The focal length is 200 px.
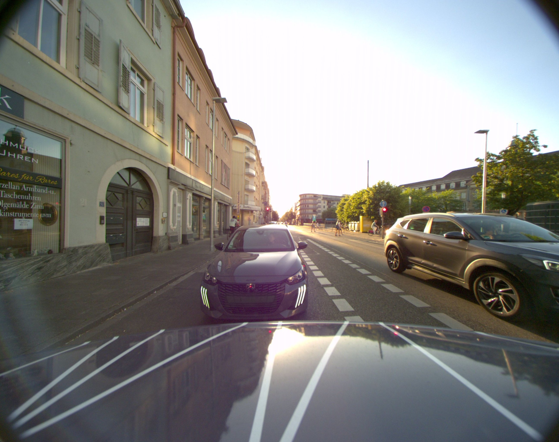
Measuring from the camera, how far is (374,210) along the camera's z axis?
26.5m

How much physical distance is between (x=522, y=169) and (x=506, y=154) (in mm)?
1680

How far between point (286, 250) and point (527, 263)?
11.4 ft

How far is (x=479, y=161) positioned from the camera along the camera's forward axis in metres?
15.3

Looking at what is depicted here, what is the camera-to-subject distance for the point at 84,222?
17.2ft

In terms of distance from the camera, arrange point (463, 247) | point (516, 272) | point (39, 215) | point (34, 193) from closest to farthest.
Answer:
point (516, 272), point (463, 247), point (39, 215), point (34, 193)

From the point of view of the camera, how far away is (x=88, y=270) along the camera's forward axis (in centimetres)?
531

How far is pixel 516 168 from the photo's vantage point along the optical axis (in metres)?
13.4

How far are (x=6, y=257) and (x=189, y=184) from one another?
725 centimetres

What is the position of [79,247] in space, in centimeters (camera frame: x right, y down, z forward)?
(-525, 64, 513)

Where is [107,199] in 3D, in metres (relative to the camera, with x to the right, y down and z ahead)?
(-5.51, -0.76, 6.26)

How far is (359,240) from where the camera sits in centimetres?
1678

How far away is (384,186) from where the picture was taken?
26362mm

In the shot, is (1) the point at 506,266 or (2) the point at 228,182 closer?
(1) the point at 506,266

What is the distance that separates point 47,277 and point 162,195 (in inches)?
195

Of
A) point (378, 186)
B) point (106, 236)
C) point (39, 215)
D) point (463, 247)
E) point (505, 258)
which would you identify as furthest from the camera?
point (378, 186)

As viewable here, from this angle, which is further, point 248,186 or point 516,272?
point 248,186

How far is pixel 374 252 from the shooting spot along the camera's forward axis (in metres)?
10.2

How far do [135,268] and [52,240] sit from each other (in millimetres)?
2108

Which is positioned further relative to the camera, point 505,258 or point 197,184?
point 197,184

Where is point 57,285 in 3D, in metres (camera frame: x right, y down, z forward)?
(-5.13, 1.42, 4.52)

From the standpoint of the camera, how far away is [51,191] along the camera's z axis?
14.7ft

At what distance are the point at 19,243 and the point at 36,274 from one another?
66.1 inches
